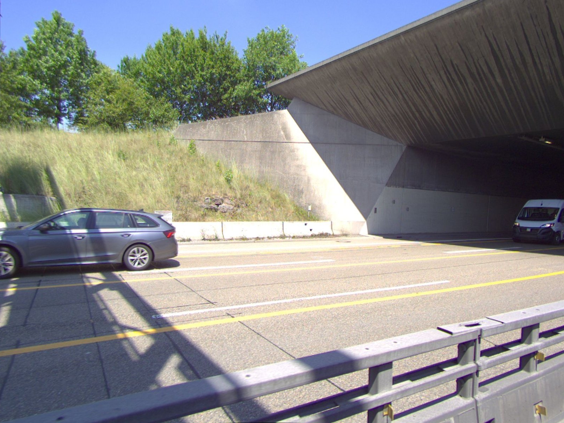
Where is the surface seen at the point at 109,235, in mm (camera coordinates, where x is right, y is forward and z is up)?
(-4003, 7822, -548)

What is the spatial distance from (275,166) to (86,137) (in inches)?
480

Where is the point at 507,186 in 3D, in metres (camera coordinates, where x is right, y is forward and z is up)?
(19.98, 31.97, 2.11)

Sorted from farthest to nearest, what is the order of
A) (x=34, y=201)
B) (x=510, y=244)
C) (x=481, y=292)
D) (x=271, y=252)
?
1. (x=510, y=244)
2. (x=34, y=201)
3. (x=271, y=252)
4. (x=481, y=292)

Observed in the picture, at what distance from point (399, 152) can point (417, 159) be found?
1.93 m

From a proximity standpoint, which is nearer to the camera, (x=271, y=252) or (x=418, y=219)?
(x=271, y=252)

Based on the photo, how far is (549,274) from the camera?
935cm

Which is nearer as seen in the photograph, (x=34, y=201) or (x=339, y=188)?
(x=34, y=201)

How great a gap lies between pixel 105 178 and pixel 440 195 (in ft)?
74.8

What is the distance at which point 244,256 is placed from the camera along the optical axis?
11.1 metres

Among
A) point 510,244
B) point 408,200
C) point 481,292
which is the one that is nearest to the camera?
point 481,292

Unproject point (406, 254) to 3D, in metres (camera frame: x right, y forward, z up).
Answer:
(4.38, 12.53, -1.47)

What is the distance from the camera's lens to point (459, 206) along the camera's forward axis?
91.5 feet

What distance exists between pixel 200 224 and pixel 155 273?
6.17ft

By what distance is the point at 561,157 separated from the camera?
26.7m

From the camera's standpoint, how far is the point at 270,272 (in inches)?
329

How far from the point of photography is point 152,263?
9.21 m

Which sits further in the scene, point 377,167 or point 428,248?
point 377,167

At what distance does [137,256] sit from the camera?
8109mm

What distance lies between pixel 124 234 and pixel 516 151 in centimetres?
2613

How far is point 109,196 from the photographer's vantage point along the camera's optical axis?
56.4 feet

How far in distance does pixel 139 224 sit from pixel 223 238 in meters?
7.64

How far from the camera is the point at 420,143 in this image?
929 inches
